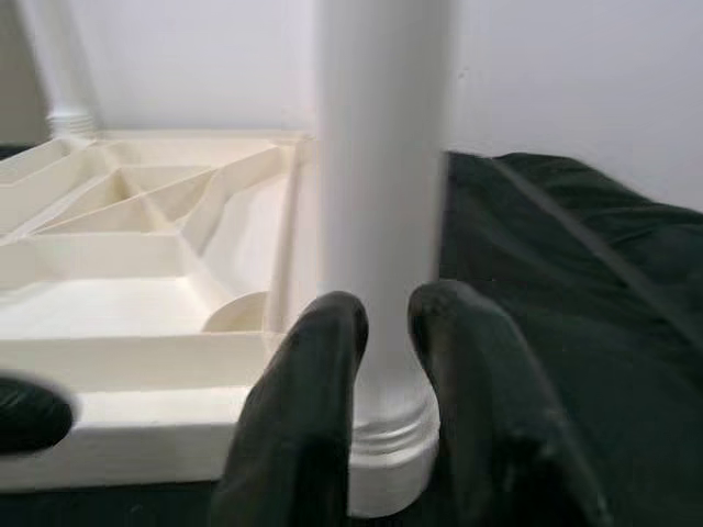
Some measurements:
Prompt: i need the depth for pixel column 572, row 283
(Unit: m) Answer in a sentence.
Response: The distance from the camera to pixel column 572, row 283 is 0.322 m.

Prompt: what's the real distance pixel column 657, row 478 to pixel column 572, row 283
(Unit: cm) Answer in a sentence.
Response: The estimated distance from pixel column 572, row 283 to pixel column 657, row 478 is 16.6 cm.

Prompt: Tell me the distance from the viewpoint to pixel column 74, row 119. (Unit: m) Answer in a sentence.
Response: The depth of pixel column 74, row 119 is 0.556 m.

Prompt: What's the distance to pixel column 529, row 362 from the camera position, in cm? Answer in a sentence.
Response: Pixel column 529, row 362 lies at roughly 6.6 cm from the camera.

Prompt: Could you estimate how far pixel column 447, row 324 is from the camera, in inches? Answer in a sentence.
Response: In this image, the depth of pixel column 447, row 324 is roughly 3.1 in.

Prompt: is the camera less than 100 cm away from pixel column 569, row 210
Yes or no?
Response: Yes

